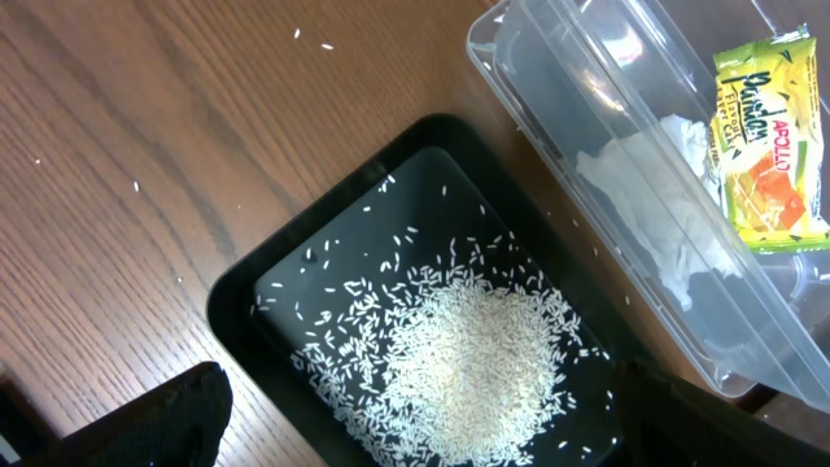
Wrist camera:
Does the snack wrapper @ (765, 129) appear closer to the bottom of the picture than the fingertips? no
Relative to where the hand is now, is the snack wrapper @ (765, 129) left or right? right
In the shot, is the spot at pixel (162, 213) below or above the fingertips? above
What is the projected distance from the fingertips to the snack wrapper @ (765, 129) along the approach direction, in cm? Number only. 18.7
